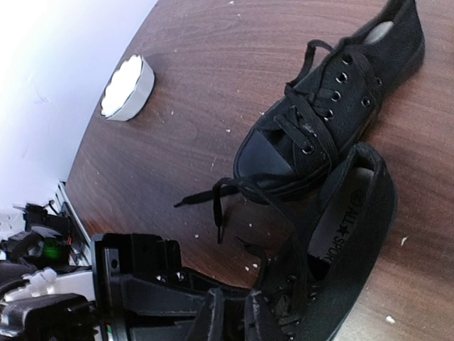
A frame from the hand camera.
(1) From the camera's point of view, does the white bowl near (128, 90) need to move closer or farther to get to the shoe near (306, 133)?
Solution: Closer
(2) For a robot that picked up the printed insole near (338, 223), which way would it carry it to reach the white bowl near (128, 90), left or right in the frame?
Solution: Left
(3) To drag the printed insole across to the shoe, does it go up or down in the image?
Solution: Up
(4) Based on the image, should the gripper go left or right to approach the shoe?
Solution: Right
(5) If the robot picked up the white bowl near (128, 90) and carried it to the printed insole, would that object end up farther from the camera or closer to it than where it started?
Solution: Closer
(6) Toward the printed insole, does the white bowl near (128, 90) need to move up or down in the image?
Solution: Down
